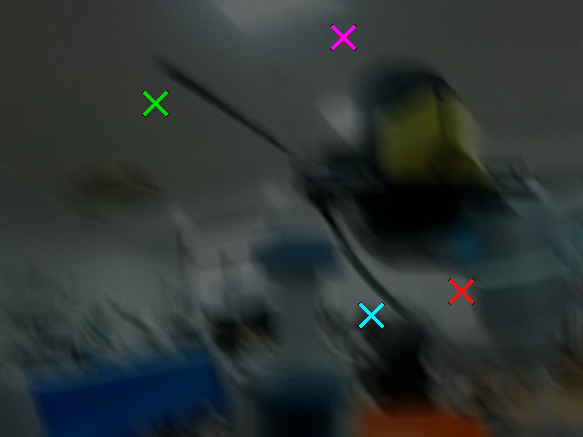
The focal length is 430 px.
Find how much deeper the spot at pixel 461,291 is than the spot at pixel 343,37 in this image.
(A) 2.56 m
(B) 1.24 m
(A) 2.56 m
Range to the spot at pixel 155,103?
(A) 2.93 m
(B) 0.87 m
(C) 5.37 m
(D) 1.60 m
(A) 2.93 m
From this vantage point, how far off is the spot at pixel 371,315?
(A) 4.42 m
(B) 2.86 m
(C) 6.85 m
(B) 2.86 m
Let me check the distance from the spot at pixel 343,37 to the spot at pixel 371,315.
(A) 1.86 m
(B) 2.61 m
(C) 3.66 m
(A) 1.86 m
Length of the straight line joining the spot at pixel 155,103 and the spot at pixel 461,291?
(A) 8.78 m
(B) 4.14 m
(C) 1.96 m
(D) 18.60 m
(B) 4.14 m
